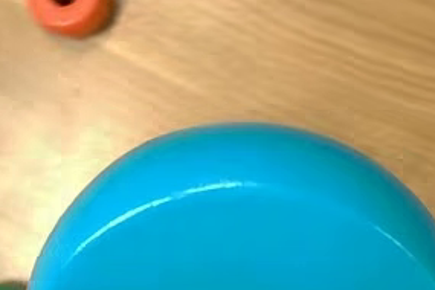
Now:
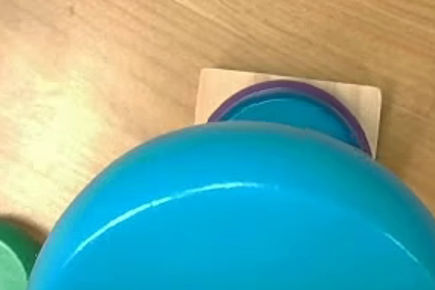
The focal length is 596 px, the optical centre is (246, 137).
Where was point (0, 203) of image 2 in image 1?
[10, 270]
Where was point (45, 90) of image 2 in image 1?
[53, 164]
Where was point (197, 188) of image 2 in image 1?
moved
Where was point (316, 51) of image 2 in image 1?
[300, 123]
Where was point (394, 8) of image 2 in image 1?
[369, 83]
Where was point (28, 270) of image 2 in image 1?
out of view
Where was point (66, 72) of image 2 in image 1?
[72, 147]
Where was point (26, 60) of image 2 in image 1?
[36, 136]
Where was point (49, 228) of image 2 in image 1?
out of view
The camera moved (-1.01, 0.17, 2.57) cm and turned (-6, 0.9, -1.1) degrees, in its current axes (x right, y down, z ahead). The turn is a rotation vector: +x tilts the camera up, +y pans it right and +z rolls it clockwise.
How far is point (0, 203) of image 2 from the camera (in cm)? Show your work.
In image 1: (10, 270)
Lens distortion: small
With the camera's turn undone = (10, 270) rotated by (6, -0.9, 1.1) degrees = (1, 202)
Disparity in x = 1 - 0 = 1 px, too small to triangulate
Depth by eye ~ 29.9 cm
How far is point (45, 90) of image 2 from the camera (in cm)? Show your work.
In image 1: (53, 164)
Lens distortion: small
With the camera's turn undone = (53, 164) rotated by (6, -0.9, 1.1) degrees = (42, 98)
Disparity in y = 98 - 90 = 8 px, too small to triangulate
Depth by eye ~ 29.4 cm
